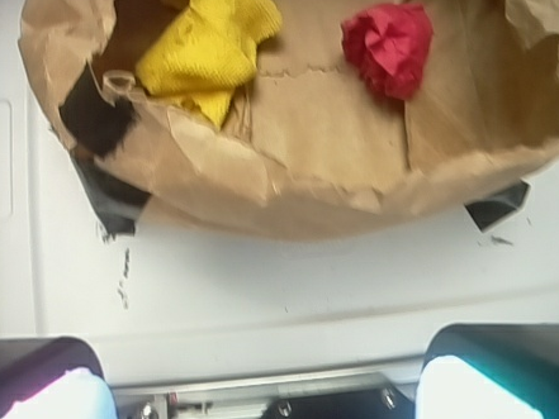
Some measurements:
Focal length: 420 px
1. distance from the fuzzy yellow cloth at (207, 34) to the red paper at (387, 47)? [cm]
It comes to 10.4 cm.
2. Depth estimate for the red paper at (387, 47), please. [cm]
Its depth is about 24.1 cm.
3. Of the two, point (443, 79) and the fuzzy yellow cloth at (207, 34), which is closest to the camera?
Pretty sure it's the fuzzy yellow cloth at (207, 34).
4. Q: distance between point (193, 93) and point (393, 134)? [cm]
Somewhere around 13.2 cm.
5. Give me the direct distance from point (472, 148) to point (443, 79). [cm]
Approximately 5.1 cm.
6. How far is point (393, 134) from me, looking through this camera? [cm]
27.9 cm, roughly.
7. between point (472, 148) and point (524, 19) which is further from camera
Point (472, 148).
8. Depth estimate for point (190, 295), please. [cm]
I'd say 25.8 cm.
